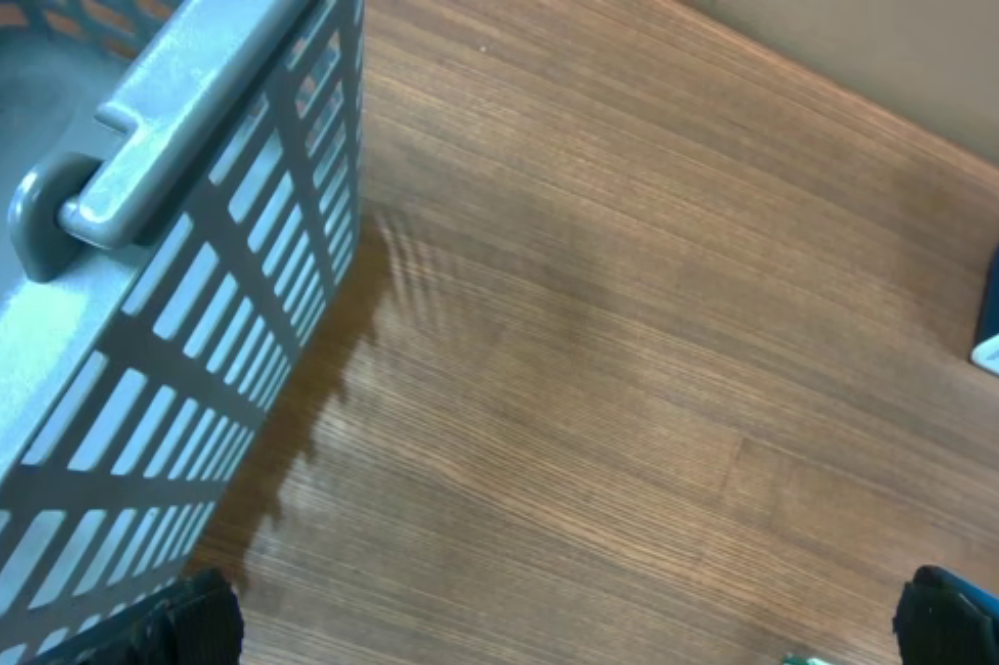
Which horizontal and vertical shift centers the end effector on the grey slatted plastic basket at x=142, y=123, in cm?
Left 7.0 centimeters, up 6.1 centimeters
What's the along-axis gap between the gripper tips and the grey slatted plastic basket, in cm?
4.4 centimeters
